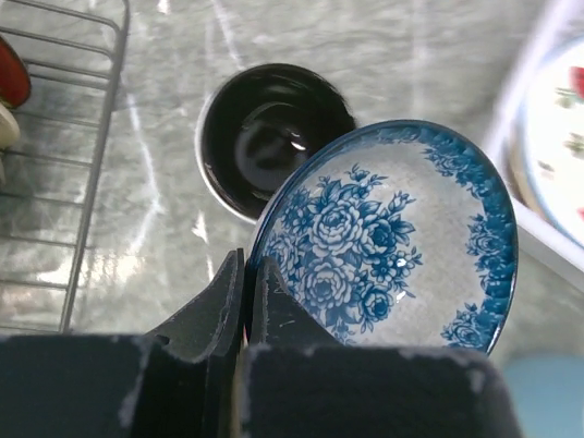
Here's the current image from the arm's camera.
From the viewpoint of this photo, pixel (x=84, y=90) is 13 inches away.
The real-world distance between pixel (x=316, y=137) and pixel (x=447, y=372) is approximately 12 inches.
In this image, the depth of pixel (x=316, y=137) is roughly 13 inches.
